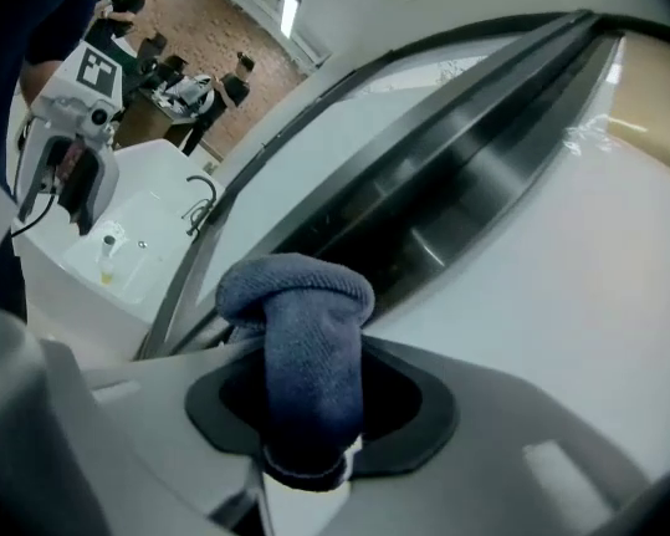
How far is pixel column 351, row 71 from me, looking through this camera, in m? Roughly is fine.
Approx. 1.67 m

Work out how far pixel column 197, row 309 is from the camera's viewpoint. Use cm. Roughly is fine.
Approx. 33 cm

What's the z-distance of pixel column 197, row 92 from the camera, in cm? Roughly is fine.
Approx. 117 cm

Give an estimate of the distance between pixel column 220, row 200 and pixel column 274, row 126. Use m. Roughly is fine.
Approx. 1.24 m

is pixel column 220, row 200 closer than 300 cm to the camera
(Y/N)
Y

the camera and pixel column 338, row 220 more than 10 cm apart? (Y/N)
Y

